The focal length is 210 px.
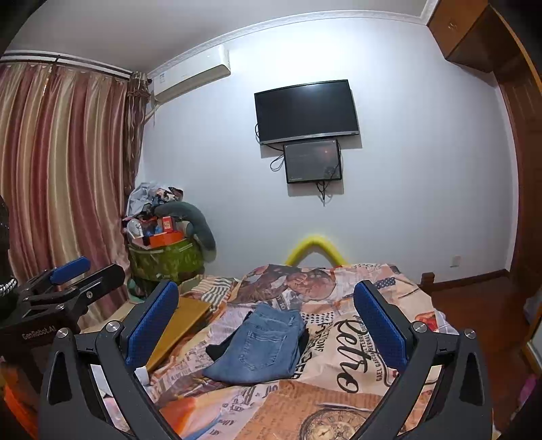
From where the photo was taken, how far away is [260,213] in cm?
165.8

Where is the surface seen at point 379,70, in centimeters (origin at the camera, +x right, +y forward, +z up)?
(89.9, 111.7, 120.9)

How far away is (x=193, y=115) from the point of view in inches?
66.05

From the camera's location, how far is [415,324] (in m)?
0.072

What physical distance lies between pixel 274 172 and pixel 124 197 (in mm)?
1448

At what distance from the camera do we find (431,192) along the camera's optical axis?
3.950 ft

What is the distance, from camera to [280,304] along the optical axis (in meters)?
0.742

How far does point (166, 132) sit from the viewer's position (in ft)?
5.896

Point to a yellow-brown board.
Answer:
(180,325)

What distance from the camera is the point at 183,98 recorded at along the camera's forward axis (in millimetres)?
1674

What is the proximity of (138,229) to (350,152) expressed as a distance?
1.883m

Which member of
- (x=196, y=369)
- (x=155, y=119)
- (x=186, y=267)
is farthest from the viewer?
(x=155, y=119)

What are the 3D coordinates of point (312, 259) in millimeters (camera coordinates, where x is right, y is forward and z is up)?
(373, 1596, -268)

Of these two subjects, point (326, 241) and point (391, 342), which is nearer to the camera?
point (391, 342)

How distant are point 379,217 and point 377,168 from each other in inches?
14.09

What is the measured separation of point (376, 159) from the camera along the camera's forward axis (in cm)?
130.5

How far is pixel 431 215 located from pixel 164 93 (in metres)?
2.633

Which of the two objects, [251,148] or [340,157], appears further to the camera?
[251,148]
